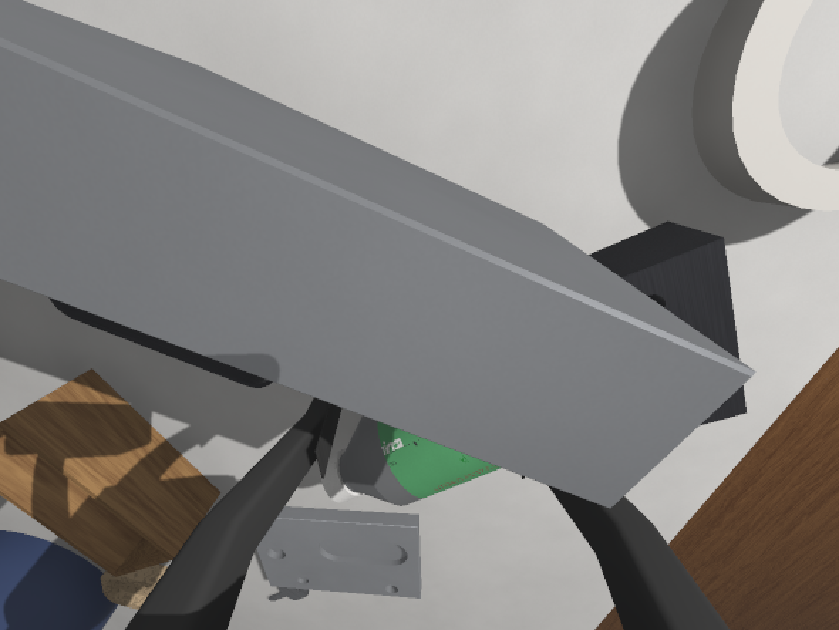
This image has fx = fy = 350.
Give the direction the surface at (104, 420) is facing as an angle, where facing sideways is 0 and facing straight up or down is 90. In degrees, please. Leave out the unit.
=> 0
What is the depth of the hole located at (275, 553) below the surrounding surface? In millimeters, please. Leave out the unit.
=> 5
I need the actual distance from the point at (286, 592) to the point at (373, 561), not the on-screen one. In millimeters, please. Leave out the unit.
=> 118
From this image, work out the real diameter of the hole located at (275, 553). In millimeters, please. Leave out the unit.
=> 17
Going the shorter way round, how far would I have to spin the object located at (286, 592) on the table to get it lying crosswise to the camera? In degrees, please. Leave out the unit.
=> 36
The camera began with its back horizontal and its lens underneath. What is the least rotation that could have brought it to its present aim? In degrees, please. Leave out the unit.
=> 24
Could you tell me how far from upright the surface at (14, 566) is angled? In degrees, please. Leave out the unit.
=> 3
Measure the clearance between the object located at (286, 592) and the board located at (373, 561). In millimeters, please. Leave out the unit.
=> 8
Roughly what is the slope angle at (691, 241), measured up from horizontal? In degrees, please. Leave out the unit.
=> 89
